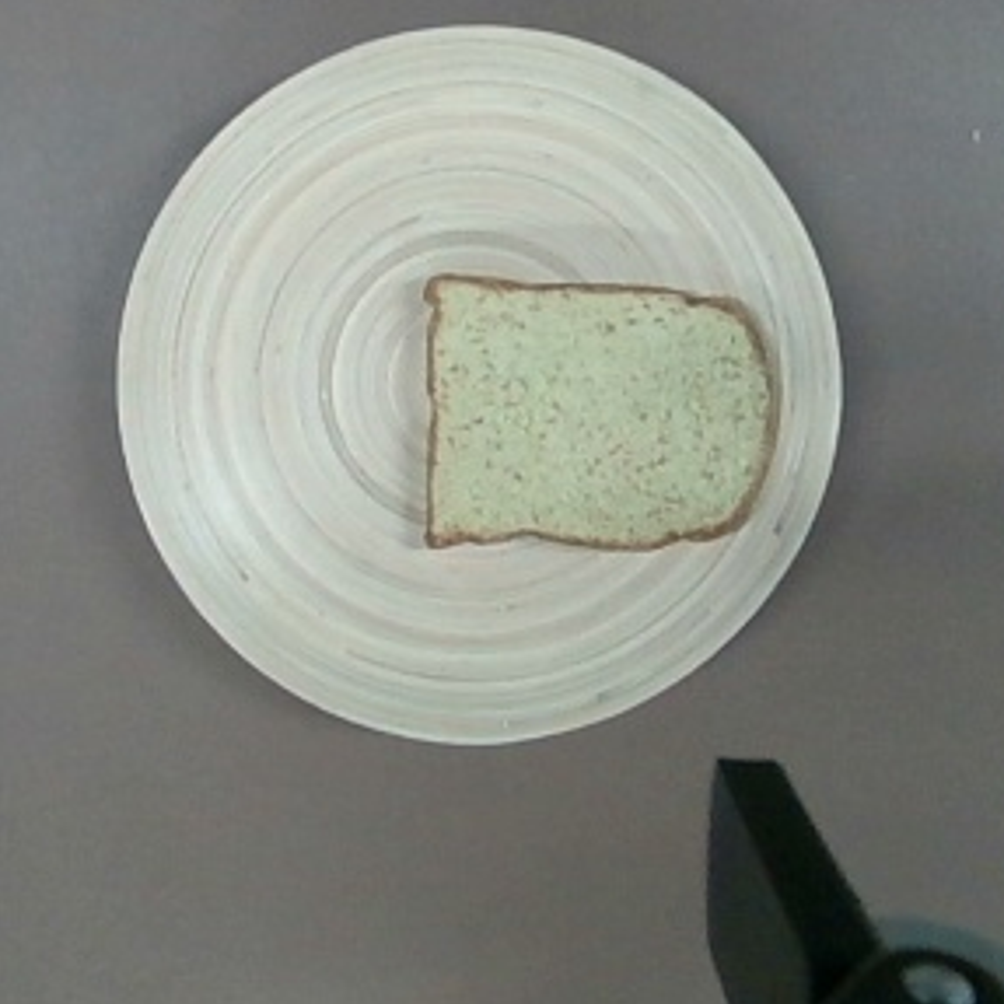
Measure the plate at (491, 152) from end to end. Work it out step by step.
True span ≈ 30.7 cm
Opposite edges: (157, 543), (798, 223)
Apparent span = √((798 − 157)² + (543 − 223)²) = 716 px
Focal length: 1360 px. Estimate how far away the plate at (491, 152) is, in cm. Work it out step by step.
Distance from the camera = focal length × true span / apparent span = 1360 × 30.7 / 716 = 58.3 cm
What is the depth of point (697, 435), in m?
0.566
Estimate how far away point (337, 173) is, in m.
0.581
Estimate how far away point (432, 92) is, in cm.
57.8
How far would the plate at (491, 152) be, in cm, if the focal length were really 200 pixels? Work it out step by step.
Distance from the camera = focal length × true span / apparent span = 200 × 30.7 / 716 = 8.6 cm
